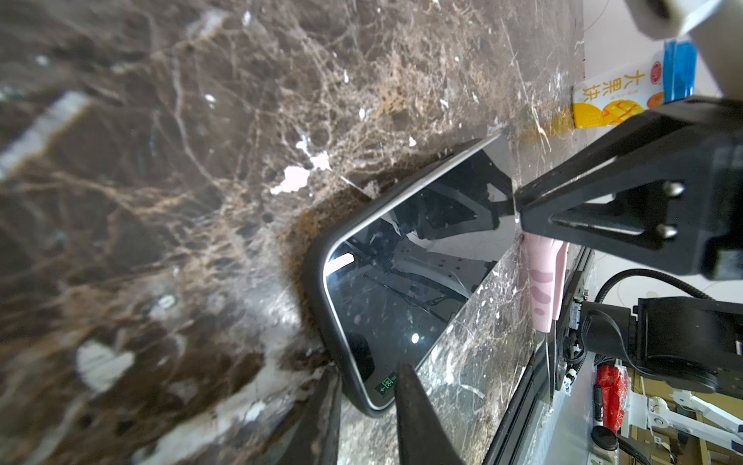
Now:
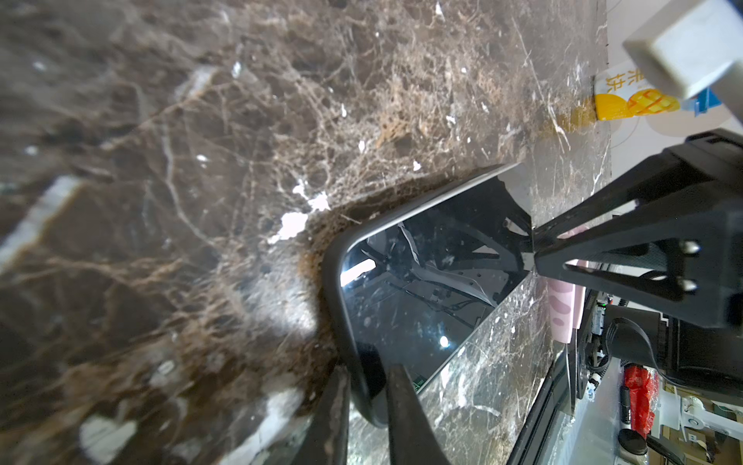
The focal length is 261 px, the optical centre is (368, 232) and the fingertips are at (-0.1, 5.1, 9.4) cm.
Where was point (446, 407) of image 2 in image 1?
[435, 382]
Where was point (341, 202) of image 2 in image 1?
[342, 165]
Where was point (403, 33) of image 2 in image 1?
[402, 14]
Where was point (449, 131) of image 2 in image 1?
[442, 114]
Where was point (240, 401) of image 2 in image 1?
[238, 347]
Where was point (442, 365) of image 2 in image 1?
[433, 343]
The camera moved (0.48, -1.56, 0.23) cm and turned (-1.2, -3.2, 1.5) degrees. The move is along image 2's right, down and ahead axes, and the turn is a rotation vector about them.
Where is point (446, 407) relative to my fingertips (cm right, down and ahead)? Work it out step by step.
Match in image 1: (435, 382)
Lens distortion: small
With the camera's turn undone = (435, 382) rotated by (1.2, 3.2, -1.5) degrees = (454, 375)
Shift in y = 375 - 407 = -32 px
Pixels from centre = 375 - 232 = 143 px
Depth = (focal length * move down - pixels from centre * move ahead) / shift = (261 * (-1.56) - 143 * 0.23) / (-32) = (-407.16 - 32.89) / (-32) = -440.05 / (-32) = 13.8 cm
Right of the camera ~ 4.1 cm
Down from the camera ~ 8.6 cm
Offset = (right, down, depth) - fingertips = (4.1, 8.6, 13.8) - (-0.1, 5.1, 9.4) = (4.2, 3.5, 4.4) cm
Between the fingers? no
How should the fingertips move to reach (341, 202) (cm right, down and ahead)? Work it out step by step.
Match in image 1: (342, 165)
Lens distortion: small
With the camera's turn undone = (342, 165) rotated by (1.2, 3.2, -1.5) degrees = (355, 160)
Shift in y = 160 - 202 = -42 px
Pixels from centre = 160 - 232 = -72 px
Depth = (focal length * move down - pixels from centre * move ahead) / shift = (261 * (-1.56) - (-72) * 0.23) / (-42) = (-407.16 - (-16.56)) / (-42) = -390.6 / (-42) = 9.3 cm
Right of the camera = (x - centre x) * depth / focal length = (341 - 368) * 9.3 / 261 = -1.0 cm
Down from the camera = (y - centre y) * depth / focal length = (202 - 232) * 9.3 / 261 = -1.1 cm
Offset = (right, down, depth) - fingertips = (-1.0, -1.1, 9.3) - (-0.1, 5.1, 9.4) = (-0.9, -6.2, -0.1) cm
Between the fingers? no
